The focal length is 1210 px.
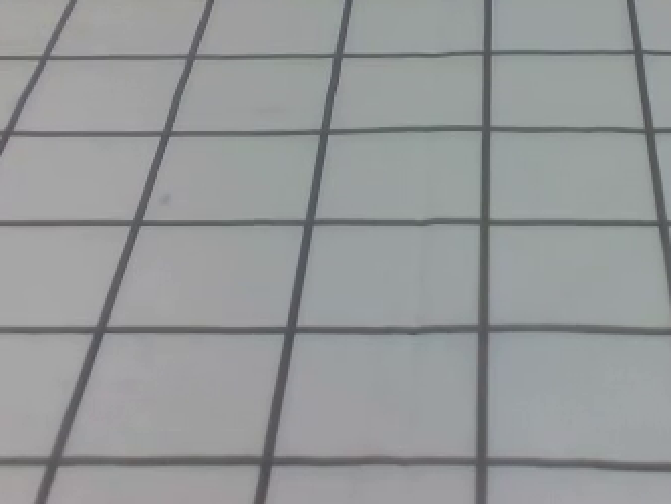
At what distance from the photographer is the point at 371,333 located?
0.298m

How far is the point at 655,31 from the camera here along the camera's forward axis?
38.0 cm

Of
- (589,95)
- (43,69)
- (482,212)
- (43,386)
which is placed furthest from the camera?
(43,69)

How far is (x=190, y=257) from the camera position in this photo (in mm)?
324

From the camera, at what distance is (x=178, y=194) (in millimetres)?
343

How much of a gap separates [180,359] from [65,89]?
0.407ft

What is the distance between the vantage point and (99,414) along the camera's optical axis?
0.289 meters

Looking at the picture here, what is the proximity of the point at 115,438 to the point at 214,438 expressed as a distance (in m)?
0.022

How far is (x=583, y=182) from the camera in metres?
0.331

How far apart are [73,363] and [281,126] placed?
9.9 centimetres

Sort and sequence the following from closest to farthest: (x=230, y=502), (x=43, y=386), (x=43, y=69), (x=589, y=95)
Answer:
1. (x=230, y=502)
2. (x=43, y=386)
3. (x=589, y=95)
4. (x=43, y=69)

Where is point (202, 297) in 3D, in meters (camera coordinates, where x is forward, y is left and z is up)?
(0.313, 0.033, -0.011)

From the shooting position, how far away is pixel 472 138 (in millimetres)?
349

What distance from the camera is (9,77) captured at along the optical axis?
39.1 cm

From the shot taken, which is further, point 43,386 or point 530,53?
point 530,53

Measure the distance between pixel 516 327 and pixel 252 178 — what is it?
0.093 metres

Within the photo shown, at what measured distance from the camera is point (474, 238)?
0.319 metres

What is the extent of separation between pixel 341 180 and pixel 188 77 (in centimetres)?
7.2

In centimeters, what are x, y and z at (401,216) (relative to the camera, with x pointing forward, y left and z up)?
(32.7, -1.8, 0.9)

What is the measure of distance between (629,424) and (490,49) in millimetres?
151

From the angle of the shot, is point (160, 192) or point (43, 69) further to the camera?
point (43, 69)

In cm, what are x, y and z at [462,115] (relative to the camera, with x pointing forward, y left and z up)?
(35.7, -3.7, 4.0)

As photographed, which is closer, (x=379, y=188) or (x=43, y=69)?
(x=379, y=188)
